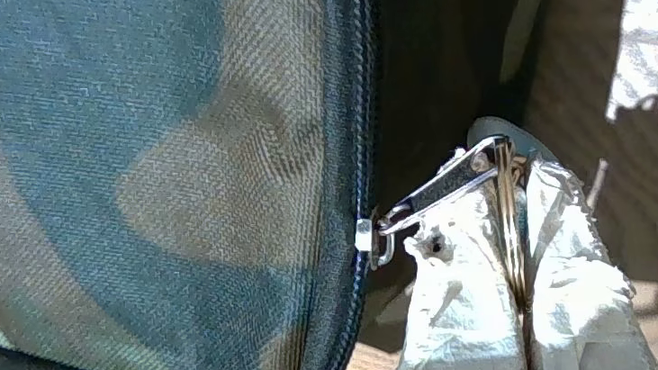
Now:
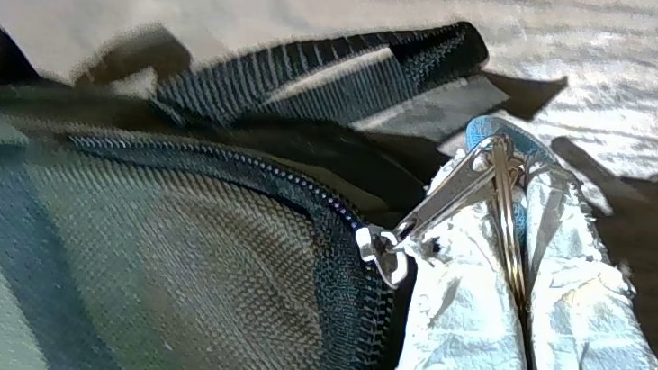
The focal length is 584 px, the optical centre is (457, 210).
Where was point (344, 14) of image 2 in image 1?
out of view
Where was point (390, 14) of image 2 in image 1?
out of view
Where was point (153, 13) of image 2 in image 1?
out of view
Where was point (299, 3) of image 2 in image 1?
out of view
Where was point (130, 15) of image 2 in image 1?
out of view
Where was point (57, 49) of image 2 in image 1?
out of view
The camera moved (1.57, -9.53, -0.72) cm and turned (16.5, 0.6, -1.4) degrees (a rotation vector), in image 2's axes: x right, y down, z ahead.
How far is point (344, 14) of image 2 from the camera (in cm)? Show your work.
In image 1: out of view, so can't triangulate
Depth ≈ 28.6 cm
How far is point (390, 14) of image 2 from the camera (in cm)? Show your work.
In image 1: out of view, so can't triangulate
Depth ≈ 27.8 cm
